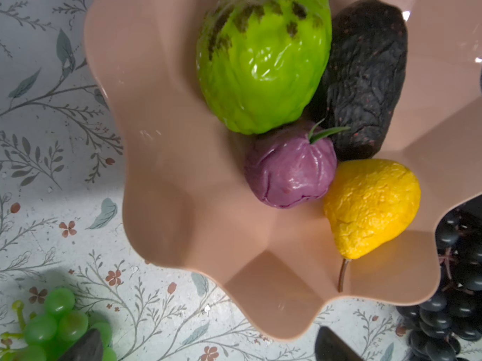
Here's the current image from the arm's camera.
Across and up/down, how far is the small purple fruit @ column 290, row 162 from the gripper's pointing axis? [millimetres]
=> To line the gripper up with the small purple fruit @ column 290, row 162 in its own frame, it should move 49 millimetres right and 46 millimetres up.
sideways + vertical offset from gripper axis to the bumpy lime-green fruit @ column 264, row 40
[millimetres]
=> It's 26 millimetres right and 102 millimetres up in the gripper's frame.
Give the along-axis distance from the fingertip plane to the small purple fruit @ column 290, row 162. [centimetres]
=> 7.2 centimetres in the pointing direction.
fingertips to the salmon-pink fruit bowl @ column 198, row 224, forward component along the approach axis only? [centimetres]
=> Approx. 7.2 centimetres.
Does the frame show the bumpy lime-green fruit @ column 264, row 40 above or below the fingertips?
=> The bumpy lime-green fruit @ column 264, row 40 appears above the fingertips in the frame.
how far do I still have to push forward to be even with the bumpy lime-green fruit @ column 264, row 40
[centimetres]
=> Approx. 6.5 centimetres.
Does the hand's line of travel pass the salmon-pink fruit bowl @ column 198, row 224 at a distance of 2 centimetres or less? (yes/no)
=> Yes.
